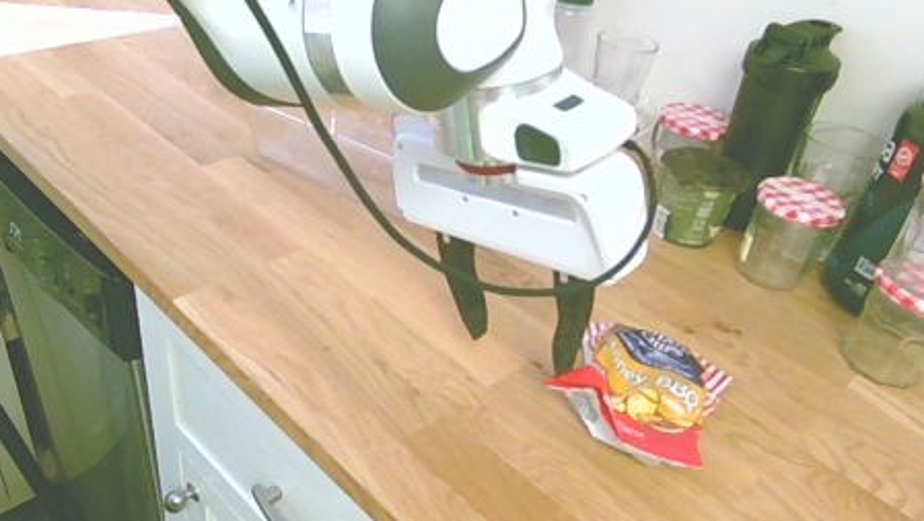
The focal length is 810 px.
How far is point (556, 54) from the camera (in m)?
0.483
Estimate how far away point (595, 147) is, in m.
0.458
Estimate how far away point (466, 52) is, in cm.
39.7
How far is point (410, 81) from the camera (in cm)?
39.0
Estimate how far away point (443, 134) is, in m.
0.506
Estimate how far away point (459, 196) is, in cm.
56.3
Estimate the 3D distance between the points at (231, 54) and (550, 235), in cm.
22.0
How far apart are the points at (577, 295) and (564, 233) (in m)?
0.053
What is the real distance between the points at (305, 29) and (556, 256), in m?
0.213
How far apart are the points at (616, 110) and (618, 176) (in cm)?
4.0
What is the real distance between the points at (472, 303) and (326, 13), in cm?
28.7
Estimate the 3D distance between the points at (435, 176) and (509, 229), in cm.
7.3
